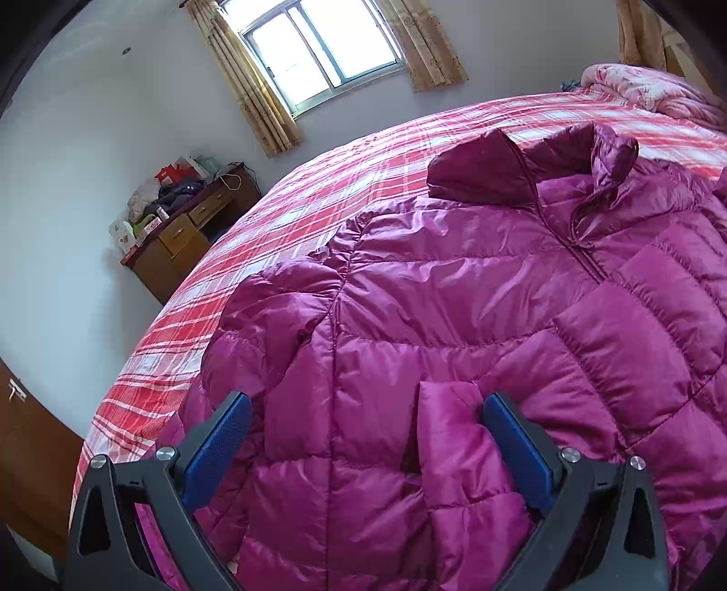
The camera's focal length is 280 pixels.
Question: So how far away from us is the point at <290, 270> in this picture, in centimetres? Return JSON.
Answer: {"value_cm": 21}

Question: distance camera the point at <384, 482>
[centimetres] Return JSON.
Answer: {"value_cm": 8}

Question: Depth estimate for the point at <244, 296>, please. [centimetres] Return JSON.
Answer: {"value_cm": 20}

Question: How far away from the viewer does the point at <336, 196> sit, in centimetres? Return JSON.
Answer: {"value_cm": 47}

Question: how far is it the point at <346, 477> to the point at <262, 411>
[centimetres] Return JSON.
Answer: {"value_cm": 7}

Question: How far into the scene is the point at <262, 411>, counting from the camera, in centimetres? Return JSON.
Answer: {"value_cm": 14}

